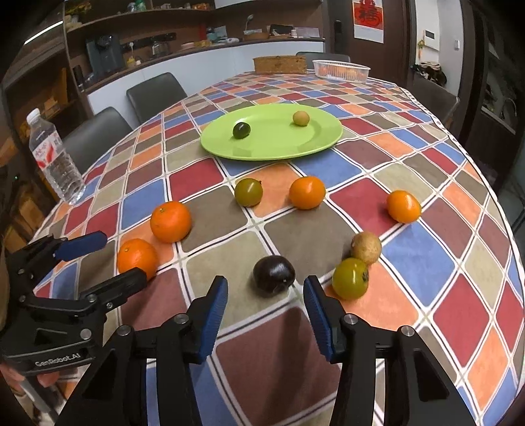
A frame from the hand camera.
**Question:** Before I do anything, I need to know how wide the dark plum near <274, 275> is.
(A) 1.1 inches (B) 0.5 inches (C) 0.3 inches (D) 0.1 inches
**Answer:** (A)

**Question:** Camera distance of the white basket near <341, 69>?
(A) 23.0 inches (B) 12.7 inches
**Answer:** (A)

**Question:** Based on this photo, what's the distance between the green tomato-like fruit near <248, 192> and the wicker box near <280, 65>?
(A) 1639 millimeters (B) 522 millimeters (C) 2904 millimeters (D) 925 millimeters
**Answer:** (D)

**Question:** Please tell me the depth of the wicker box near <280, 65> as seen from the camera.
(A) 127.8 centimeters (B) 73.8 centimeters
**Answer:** (B)

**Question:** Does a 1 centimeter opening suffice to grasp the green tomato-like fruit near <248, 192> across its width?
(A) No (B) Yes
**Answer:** (A)

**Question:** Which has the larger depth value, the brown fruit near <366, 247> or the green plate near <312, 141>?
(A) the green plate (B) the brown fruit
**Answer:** (A)

